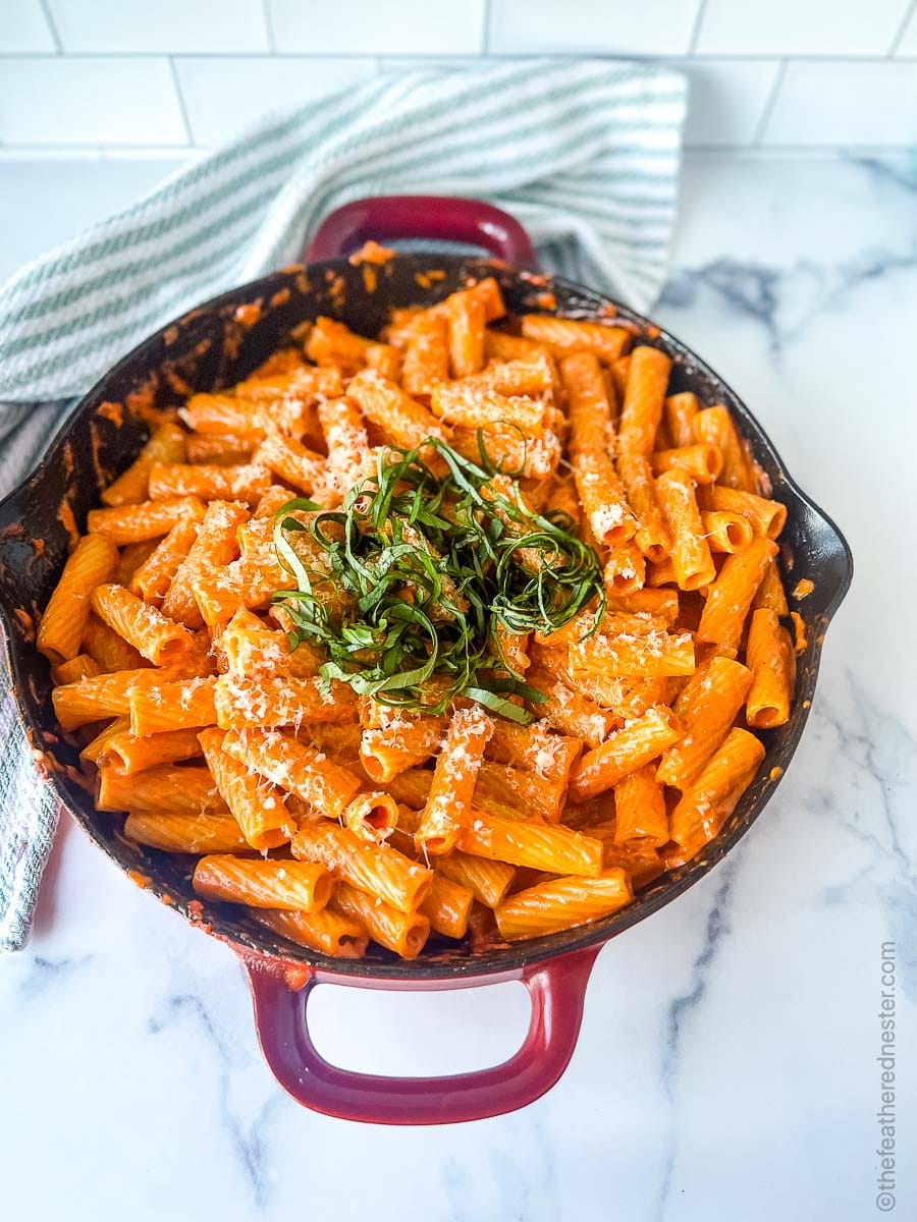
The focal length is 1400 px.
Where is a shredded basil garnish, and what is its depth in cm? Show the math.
Pixel: (430, 579)
Endpoints: (291, 574), (601, 587)
Size in the image = √((601 - 291)² + (587 - 574)²) = 310 px
True size ≈ 10.8 cm
Depth = focal length × true size / size in the image = 1400 × 10.8 / 310 = 48.8 cm
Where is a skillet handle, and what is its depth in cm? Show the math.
Pixel: (424, 1092)
Endpoints: (270, 1067), (574, 1043)
Size in the image = √((574 - 270)² + (1067 - 1043)²) = 305 px
True size ≈ 9.5 cm
Depth = focal length × true size / size in the image = 1400 × 9.5 / 305 = 43.6 cm
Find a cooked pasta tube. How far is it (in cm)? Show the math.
Pixel: (453, 778)
Endpoints: (432, 853), (477, 705)
Size in the image = √((477 - 432)² + (853 - 705)²) = 155 px
True size ≈ 5.0 cm
Depth = focal length × true size / size in the image = 1400 × 5.0 / 155 = 45.2 cm
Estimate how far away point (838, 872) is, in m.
0.516
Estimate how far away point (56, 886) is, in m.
0.507
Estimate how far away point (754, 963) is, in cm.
49.9
